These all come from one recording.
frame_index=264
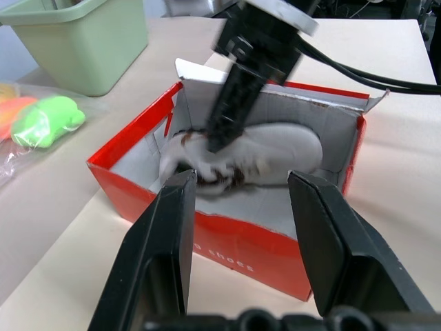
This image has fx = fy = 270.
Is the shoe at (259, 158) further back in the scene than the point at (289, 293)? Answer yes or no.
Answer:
yes
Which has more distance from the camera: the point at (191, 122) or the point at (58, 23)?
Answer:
Comparing the point at (58, 23) with the point at (191, 122), the object at greater depth is the point at (58, 23).
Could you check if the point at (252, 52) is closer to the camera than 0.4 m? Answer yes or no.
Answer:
yes
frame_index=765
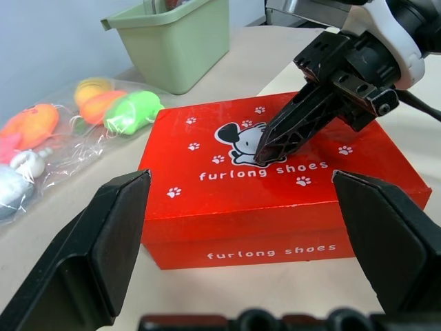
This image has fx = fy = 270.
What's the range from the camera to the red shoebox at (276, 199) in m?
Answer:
From where the picture was taken, the red shoebox at (276, 199) is about 0.178 m away.
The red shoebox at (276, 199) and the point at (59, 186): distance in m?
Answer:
The red shoebox at (276, 199) and the point at (59, 186) are 0.306 m apart.
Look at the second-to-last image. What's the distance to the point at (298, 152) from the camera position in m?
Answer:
The camera sees the point at (298, 152) at a depth of 0.247 m.
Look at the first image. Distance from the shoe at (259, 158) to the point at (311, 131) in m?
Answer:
Measured point to point, the point at (311, 131) and the shoe at (259, 158) are 0.055 m apart.
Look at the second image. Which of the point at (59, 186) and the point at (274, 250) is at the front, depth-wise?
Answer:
Between the point at (59, 186) and the point at (274, 250), the one closer to the camera is the point at (274, 250).
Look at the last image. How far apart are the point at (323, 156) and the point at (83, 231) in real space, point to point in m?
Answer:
The Euclidean distance from the point at (323, 156) to the point at (83, 231) measures 0.175 m.
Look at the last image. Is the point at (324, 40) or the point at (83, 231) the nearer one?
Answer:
Between the point at (324, 40) and the point at (83, 231), the one closer to the camera is the point at (83, 231).
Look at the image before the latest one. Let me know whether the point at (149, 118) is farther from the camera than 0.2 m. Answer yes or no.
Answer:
yes
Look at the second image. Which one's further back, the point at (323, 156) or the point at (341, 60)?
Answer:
Comparing the point at (323, 156) with the point at (341, 60), the object at greater depth is the point at (323, 156).
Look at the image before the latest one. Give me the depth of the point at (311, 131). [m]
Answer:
By my estimate, the point at (311, 131) is 0.251 m from the camera.
